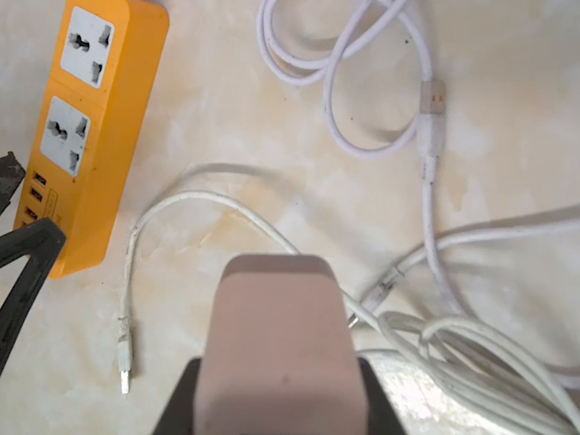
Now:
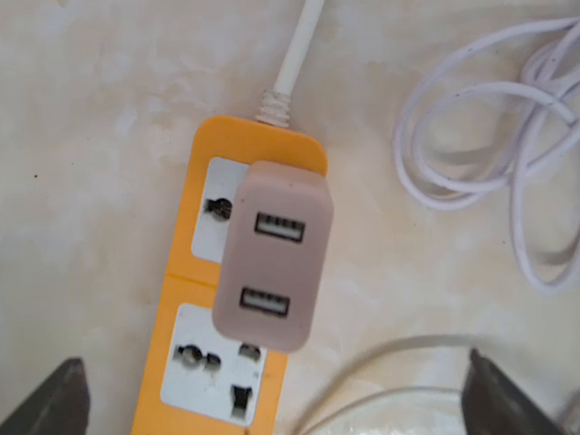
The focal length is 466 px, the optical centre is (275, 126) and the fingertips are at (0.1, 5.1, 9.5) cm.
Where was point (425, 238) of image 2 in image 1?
[291, 110]
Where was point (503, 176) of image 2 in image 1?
[337, 55]
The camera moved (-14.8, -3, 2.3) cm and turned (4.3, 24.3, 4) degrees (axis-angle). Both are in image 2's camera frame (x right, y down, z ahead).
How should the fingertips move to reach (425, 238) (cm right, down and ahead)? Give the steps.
Same point in image 1: (291, 110)
Lens distortion: small
With the camera's turn undone = (291, 110) rotated by (-4.3, -24.3, -4) degrees = (84, 152)
Shift in x = 84 − 425 = -341 px
Pixels from centre = 84 − 275 = -191 px
Depth = (focal length × move right − pixels from centre × move ahead) ÷ shift = (466 × (-14.8) − (-191) × 2.3) ÷ (-341) = (-6896.8 − (-439.3)) ÷ (-341) = -6457.5 ÷ (-341) = 18.9 cm
Right of the camera ≈ 6.1 cm
Down from the camera ≈ 4.2 cm
From the fingertips = (right, down, depth) − fingertips = (6.1, 4.2, 18.9) − (0.1, 5.1, 9.5) = (6.0, -0.9, 9.4) cm
Would closing now pinch that exact spot? no
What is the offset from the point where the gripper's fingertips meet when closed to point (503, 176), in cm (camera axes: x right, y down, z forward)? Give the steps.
Same point in image 1: (337, 55)
Lens distortion: small
With the camera's turn undone = (337, 55) rotated by (-4.3, -24.3, -4) degrees = (131, 92)
Shift in x = 131 − 503 = -372 px
Pixels from centre = 131 − 275 = -144 px
Depth = (focal length × move right − pixels from centre × move ahead) ÷ shift = (466 × (-14.8) − (-144) × 2.3) ÷ (-372) = (-6896.8 − (-331.2)) ÷ (-372) = -6565.6 ÷ (-372) = 17.6 cm
Right of the camera = (x − centre x) × depth ÷ focal length = (503 − 275) × 17.6 ÷ 466 = 8.6 cm
Down from the camera = (y − centre y) × depth ÷ focal length = (176 − 126) × 17.6 ÷ 466 = 1.9 cm
From the fingertips = (right, down, depth) − fingertips = (8.6, 1.9, 17.6) − (0.1, 5.1, 9.5) = (8.5, -3.2, 8.1) cm
Would closing now pinch that exact spot? no
